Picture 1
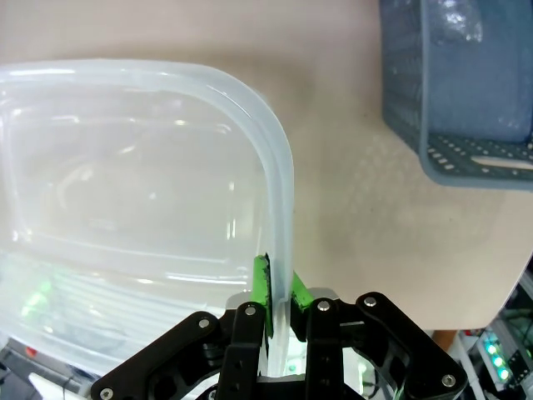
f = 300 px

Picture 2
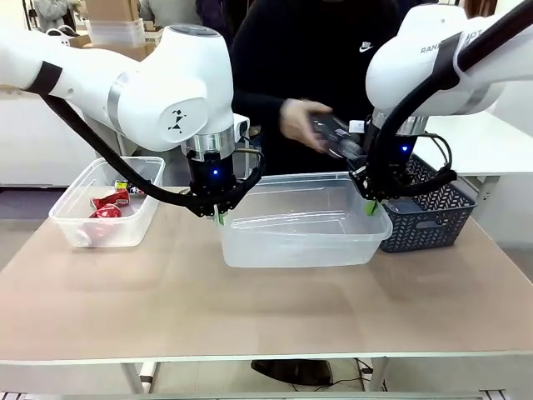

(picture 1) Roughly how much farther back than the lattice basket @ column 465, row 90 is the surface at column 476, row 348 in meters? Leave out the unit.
1.307
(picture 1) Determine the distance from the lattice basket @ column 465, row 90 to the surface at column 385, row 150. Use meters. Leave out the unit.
0.111
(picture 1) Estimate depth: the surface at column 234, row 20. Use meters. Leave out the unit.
0.244
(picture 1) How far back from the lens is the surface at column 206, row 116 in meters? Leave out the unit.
0.242
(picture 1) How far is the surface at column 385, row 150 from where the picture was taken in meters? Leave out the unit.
0.284
